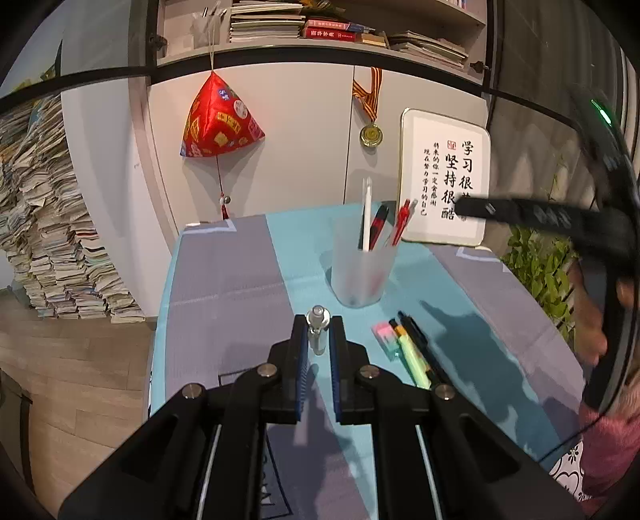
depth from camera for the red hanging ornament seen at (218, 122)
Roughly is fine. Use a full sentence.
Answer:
The z-distance from the camera to the red hanging ornament seen at (218, 122) is 376 mm.
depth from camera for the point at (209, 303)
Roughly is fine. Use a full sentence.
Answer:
The z-distance from the camera to the point at (209, 303) is 296 mm.
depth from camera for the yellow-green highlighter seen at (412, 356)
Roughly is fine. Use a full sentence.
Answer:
The z-distance from the camera to the yellow-green highlighter seen at (412, 356) is 235 mm.
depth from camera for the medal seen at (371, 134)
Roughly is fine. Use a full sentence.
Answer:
The z-distance from the camera to the medal seen at (371, 134) is 598 mm.
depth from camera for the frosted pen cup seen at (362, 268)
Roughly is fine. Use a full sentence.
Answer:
The z-distance from the camera to the frosted pen cup seen at (362, 268) is 261 mm.
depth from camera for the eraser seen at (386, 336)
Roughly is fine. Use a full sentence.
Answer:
The z-distance from the camera to the eraser seen at (386, 336) is 263 mm.
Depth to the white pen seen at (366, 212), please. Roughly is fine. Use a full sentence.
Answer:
The distance from the camera to the white pen seen at (366, 212) is 277 mm.
